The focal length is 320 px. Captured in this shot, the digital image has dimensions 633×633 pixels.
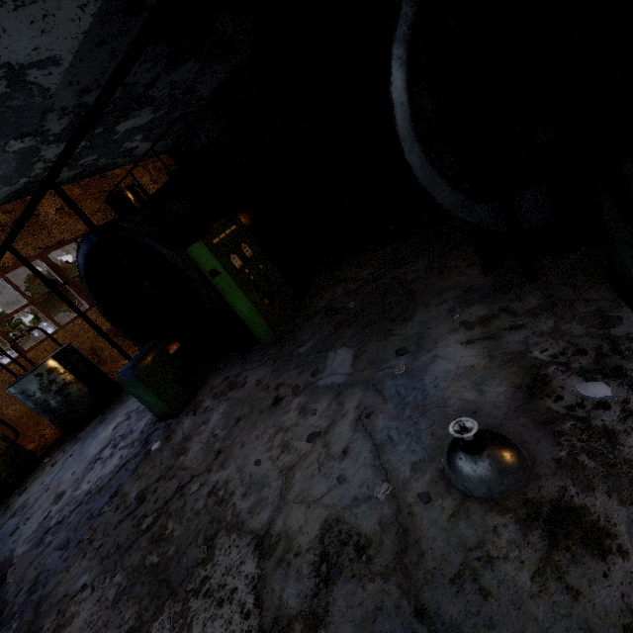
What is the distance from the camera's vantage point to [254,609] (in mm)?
2535

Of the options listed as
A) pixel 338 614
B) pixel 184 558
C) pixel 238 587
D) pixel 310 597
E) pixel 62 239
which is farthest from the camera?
pixel 62 239

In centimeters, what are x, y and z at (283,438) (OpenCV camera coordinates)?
(-42, 155, 400)

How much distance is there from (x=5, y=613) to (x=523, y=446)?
271 inches

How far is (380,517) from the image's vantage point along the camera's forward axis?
2559 millimetres

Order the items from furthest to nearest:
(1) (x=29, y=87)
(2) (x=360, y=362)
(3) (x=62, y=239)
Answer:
(3) (x=62, y=239) > (1) (x=29, y=87) > (2) (x=360, y=362)

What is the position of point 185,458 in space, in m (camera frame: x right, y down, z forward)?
(-2.04, 2.21, 4.93)

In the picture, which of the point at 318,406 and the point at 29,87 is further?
the point at 29,87

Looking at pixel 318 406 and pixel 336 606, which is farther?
pixel 318 406

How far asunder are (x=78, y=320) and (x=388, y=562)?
1331 cm

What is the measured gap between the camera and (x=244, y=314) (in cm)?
627

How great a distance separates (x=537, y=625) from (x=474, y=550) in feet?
1.41

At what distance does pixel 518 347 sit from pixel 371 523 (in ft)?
7.01

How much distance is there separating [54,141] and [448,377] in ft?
40.8

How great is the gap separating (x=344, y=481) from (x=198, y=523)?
1.94 metres

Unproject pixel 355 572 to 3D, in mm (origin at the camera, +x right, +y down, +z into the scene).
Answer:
(290, 1895, 2346)

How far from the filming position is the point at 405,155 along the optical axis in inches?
150

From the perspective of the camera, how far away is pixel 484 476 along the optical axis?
220 cm

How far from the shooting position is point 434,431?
2.90m

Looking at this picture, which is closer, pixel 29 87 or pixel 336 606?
pixel 336 606

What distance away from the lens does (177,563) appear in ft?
11.0

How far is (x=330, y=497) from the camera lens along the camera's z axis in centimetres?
296

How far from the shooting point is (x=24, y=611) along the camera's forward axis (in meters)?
4.15
